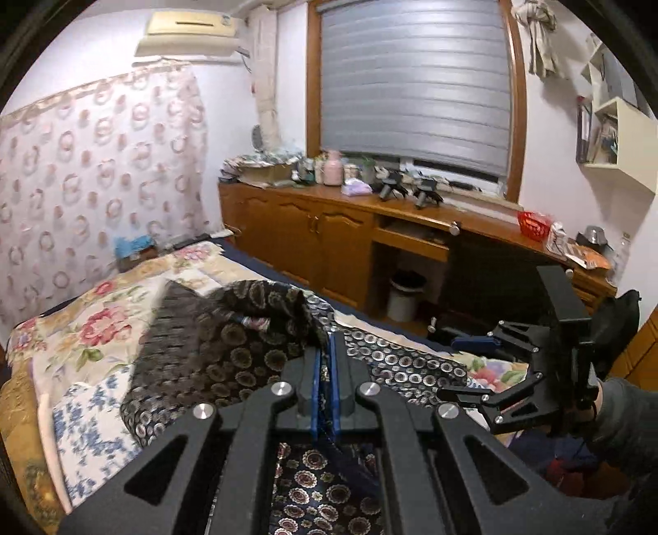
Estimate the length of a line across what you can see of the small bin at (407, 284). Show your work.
Real span: about 17.9 cm
Edge pixels: (390, 291), (417, 300)
Apparent span = sqrt((417 - 390)^2 + (300 - 291)^2) = 28 px
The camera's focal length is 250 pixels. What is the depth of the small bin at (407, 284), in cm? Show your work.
Distance = focal length * real span / apparent span = 250 * 17.9 / 28 = 159.8 cm
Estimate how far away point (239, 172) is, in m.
1.819
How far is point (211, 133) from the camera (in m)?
1.808
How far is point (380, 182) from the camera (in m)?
1.457
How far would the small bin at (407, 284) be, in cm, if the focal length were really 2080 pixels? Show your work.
Distance = focal length * real span / apparent span = 2080 * 17.9 / 28 = 1329.7 cm
